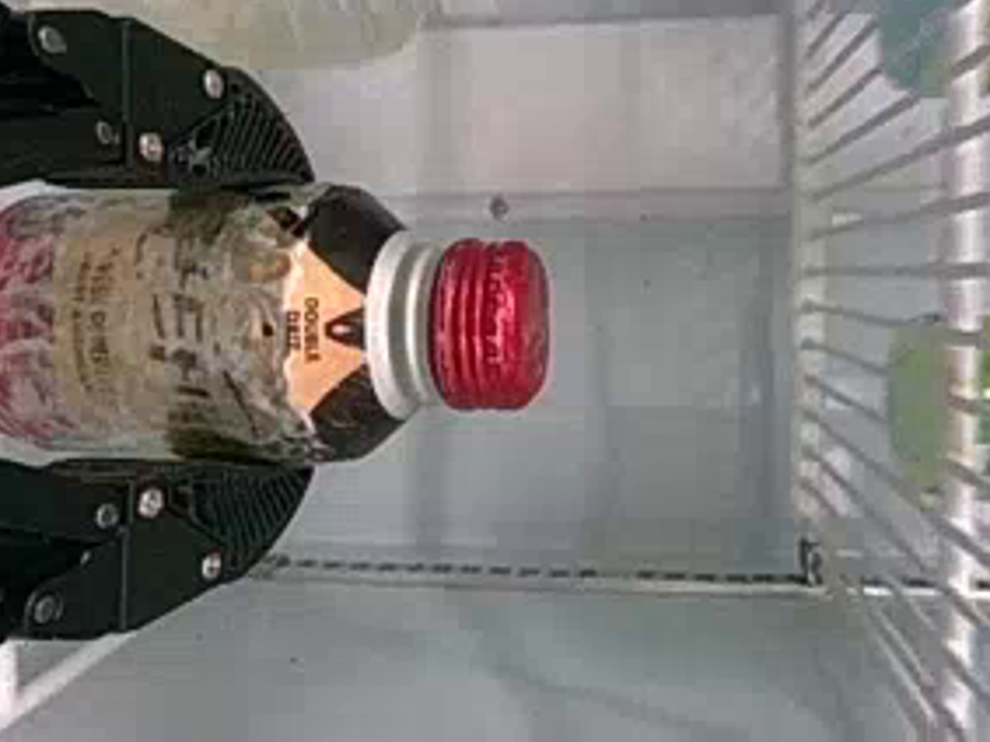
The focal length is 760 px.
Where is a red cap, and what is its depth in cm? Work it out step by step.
Position in the image: (488, 323)
Edges: (489, 243), (489, 407)
Size in pixels = 407 − 243 = 164 px
Actual size ≈ 3.6 cm
Depth = focal length × actual size ÷ size in pixels = 760 × 3.6 ÷ 164 = 16.7 cm
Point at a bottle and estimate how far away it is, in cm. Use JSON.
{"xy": [194, 327], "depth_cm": 15.8}
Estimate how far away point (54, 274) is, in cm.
16.6
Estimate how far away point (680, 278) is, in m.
0.384
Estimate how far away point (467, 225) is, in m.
0.393
